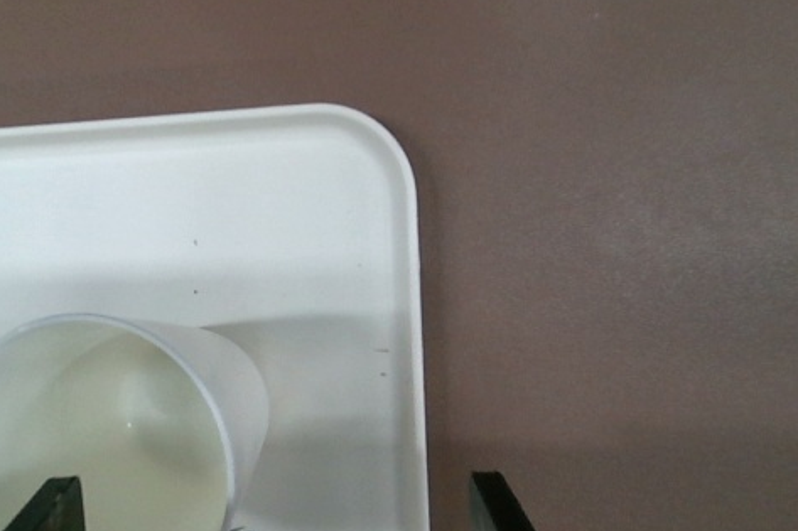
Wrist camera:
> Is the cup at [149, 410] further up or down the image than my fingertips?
up
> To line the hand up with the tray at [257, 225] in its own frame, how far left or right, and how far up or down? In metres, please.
0.011 metres to the left, then 0.060 metres up
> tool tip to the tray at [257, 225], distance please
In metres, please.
approximately 0.099 metres
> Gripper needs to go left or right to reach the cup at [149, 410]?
left
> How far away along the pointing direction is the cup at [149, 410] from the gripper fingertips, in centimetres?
approximately 7.0 centimetres
